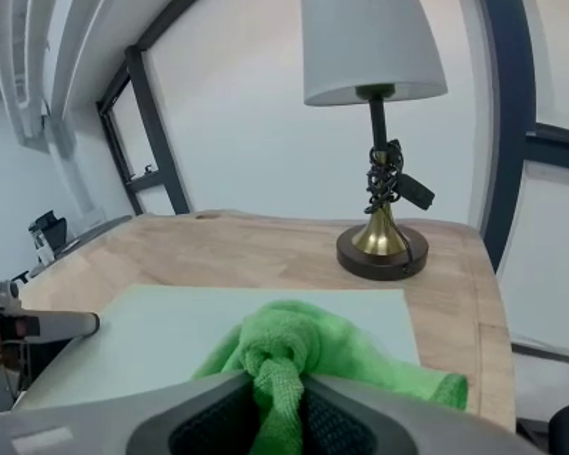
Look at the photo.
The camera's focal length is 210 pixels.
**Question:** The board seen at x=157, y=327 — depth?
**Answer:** 171 mm

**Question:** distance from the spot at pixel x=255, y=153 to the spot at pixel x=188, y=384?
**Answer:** 978 mm

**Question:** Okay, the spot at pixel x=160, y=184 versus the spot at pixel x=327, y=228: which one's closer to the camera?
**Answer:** the spot at pixel x=327, y=228

